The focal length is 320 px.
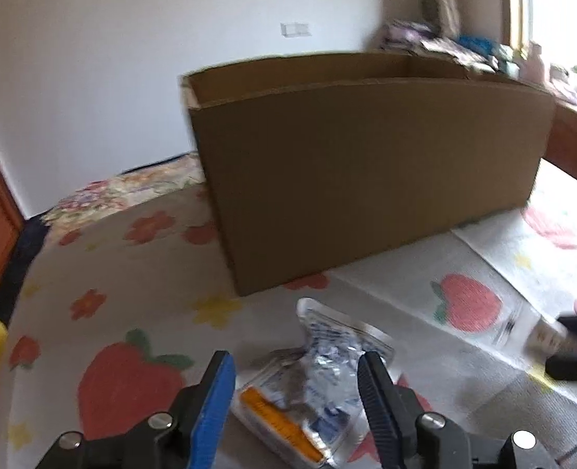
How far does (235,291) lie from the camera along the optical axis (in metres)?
0.207

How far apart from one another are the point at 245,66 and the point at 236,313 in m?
0.275

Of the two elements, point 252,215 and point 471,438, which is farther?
point 252,215

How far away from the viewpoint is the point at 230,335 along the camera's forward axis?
0.179m

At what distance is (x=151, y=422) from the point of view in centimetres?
6.8

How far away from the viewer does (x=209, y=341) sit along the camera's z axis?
0.176m

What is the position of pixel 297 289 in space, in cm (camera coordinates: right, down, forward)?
(0.5, 3.5, 20.3)

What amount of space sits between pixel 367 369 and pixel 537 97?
0.255 m

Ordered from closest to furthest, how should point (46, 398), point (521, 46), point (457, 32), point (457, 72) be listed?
point (46, 398), point (457, 72), point (521, 46), point (457, 32)

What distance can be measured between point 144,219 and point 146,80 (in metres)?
1.627

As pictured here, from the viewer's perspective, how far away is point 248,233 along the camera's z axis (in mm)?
175

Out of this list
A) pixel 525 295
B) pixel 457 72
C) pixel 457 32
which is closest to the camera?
pixel 525 295

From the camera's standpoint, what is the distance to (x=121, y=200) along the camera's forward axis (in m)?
0.901

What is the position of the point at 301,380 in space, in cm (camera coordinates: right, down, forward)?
(0.6, 6.5, 13.2)

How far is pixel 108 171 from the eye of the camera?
1.701 m

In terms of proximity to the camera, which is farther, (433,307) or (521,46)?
(521,46)

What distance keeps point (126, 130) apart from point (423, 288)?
74.04 inches

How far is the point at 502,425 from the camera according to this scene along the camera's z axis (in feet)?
0.360

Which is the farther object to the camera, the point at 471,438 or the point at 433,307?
the point at 433,307

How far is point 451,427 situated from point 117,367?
18.2cm

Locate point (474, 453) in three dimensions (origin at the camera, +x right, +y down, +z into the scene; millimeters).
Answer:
(48, 54, 57)

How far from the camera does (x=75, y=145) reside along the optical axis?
1.524 metres

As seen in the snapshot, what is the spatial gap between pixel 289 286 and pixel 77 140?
1898 mm
